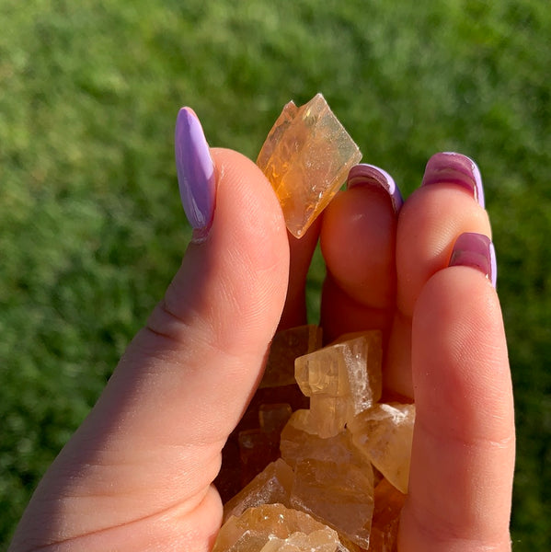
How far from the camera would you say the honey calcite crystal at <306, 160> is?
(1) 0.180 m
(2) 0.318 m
(1) 0.180 m
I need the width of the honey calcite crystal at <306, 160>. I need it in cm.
1.7 cm.
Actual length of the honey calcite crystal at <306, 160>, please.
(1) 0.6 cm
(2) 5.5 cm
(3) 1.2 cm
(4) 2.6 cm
(4) 2.6 cm
